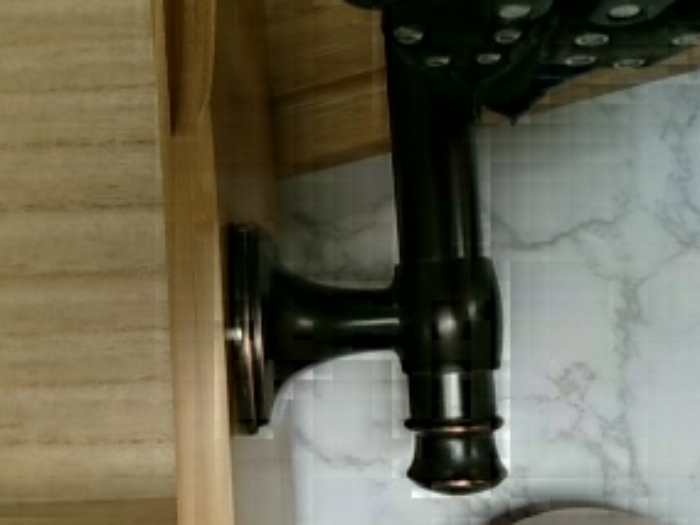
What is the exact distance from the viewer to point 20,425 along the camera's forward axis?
261 millimetres

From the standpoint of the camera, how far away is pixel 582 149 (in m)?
0.27

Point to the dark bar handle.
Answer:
[442,272]

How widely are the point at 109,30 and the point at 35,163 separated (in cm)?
5.3

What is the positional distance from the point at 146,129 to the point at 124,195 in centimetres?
2.4

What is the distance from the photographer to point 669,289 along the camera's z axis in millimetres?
264

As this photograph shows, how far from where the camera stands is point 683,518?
259 mm

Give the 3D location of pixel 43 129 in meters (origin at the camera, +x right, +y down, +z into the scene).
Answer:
(-0.107, -0.046, 0.263)

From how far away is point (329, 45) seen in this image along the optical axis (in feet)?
0.86

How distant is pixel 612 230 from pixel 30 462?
21.5 centimetres

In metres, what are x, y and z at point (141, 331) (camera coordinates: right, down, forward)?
(-0.072, 0.024, 0.262)

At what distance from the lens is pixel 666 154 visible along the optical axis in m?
0.27

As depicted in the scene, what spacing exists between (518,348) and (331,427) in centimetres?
7.1

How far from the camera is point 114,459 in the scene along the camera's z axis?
258mm

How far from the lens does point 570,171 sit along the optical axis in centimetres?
26.8
